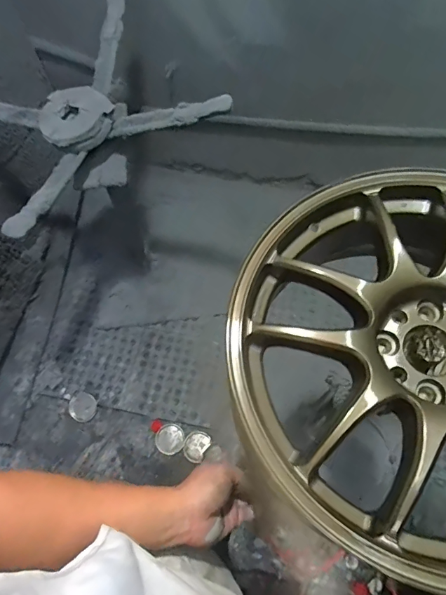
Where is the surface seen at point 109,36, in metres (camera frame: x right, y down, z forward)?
(-0.286, -0.654, 1.045)

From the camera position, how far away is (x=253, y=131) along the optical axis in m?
1.754

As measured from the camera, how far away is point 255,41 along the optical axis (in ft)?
4.697

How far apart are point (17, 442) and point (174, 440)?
0.555 m

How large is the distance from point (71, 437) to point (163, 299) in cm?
59.5

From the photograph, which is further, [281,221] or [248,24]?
[248,24]

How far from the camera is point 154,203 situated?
1.885 meters

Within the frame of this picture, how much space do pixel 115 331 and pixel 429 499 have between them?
1.250m

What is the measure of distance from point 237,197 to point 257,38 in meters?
0.644

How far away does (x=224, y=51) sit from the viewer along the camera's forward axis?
4.692 ft

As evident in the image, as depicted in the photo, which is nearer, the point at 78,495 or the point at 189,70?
the point at 78,495

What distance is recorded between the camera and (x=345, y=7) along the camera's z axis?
4.721 feet

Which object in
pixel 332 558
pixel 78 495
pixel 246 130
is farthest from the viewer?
pixel 246 130

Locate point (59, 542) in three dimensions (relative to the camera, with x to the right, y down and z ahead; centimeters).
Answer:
(-15.9, 23.8, 39.3)

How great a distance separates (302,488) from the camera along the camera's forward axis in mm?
409

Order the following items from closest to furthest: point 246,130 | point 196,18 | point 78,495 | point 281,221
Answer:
point 78,495, point 281,221, point 196,18, point 246,130

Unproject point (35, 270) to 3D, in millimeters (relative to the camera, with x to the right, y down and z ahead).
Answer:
(-726, -103, 1579)

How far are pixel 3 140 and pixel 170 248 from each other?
2.234 feet

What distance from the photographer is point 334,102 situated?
5.475 ft

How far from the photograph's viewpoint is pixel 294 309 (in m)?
0.671

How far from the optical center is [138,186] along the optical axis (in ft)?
6.027

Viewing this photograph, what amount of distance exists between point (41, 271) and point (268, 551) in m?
1.287

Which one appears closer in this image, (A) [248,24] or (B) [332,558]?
(B) [332,558]
